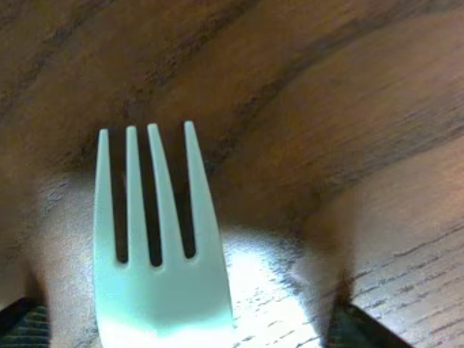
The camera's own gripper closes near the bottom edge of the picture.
**The white plastic fork at column 163, row 305 — depth, in centimeters?**
8

**Which one, up or down in the camera frame, makes the tool point straight at the white plastic fork at column 163, row 305?**
up

